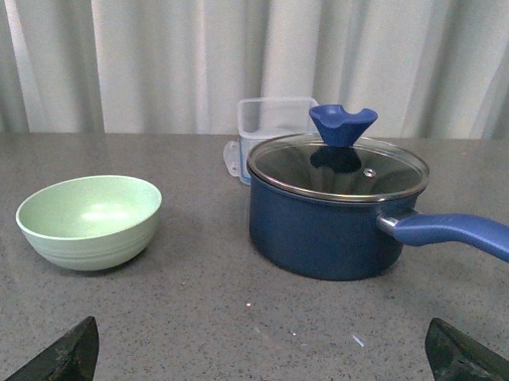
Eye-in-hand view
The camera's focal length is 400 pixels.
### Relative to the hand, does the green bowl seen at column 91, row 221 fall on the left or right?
left

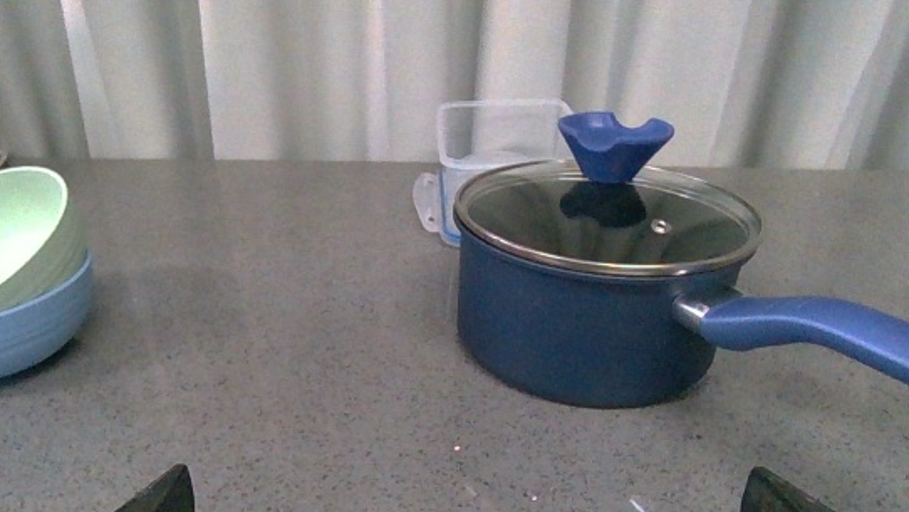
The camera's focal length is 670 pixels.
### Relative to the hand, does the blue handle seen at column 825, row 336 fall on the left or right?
right

